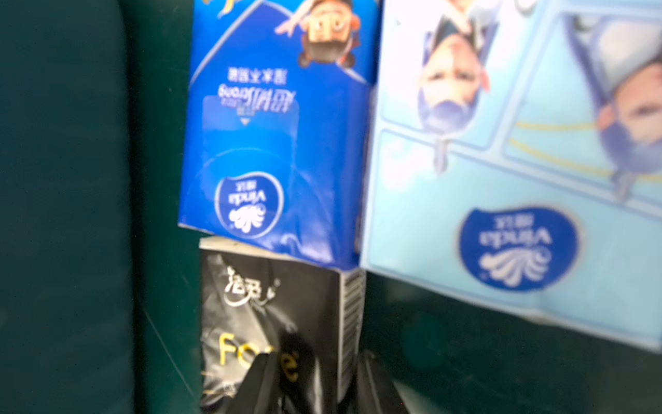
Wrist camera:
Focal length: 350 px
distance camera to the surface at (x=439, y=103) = 68 millimetres
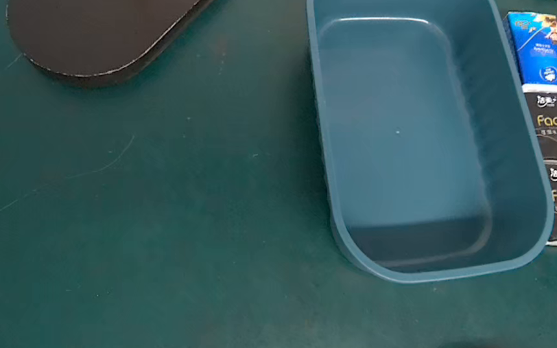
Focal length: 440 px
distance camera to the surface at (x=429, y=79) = 378 millimetres
